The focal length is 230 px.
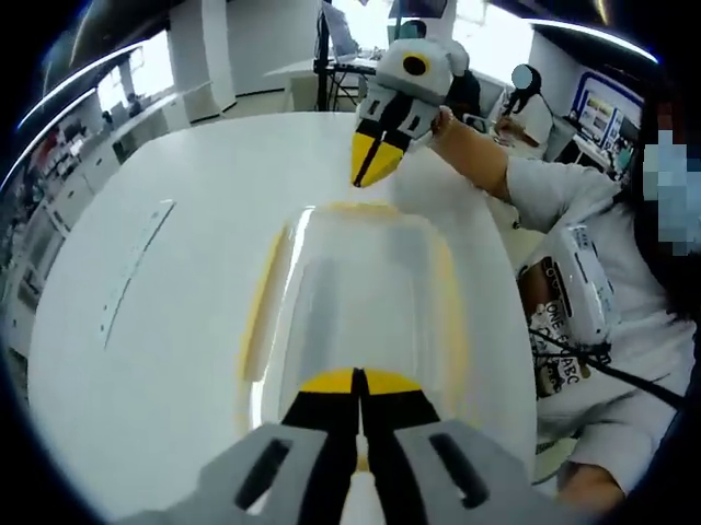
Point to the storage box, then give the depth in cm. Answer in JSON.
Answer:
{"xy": [356, 290], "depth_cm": 25.0}

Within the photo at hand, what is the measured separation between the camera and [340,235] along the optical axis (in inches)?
11.60

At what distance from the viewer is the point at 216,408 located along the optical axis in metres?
0.161

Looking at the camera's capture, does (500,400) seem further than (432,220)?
No

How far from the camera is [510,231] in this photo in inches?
52.66

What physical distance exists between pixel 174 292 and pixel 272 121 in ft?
1.756

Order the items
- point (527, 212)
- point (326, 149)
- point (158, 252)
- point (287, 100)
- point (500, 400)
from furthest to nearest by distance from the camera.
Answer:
point (287, 100)
point (326, 149)
point (527, 212)
point (158, 252)
point (500, 400)

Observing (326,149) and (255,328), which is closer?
(255,328)

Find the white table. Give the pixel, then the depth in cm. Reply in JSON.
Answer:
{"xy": [164, 284], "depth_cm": 23.3}

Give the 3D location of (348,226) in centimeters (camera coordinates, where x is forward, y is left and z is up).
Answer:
(30.4, 0.9, 4.6)

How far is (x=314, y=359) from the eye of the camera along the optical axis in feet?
0.667

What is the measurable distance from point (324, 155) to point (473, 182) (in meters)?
0.292

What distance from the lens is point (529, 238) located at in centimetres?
130.9

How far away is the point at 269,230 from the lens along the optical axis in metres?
0.295

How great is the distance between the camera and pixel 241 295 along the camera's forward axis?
236 mm

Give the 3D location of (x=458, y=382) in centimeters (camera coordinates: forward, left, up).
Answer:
(19.2, -10.3, -12.1)

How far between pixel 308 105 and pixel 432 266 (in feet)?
9.063

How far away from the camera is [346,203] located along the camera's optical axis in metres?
0.331

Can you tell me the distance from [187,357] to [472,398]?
0.303 metres
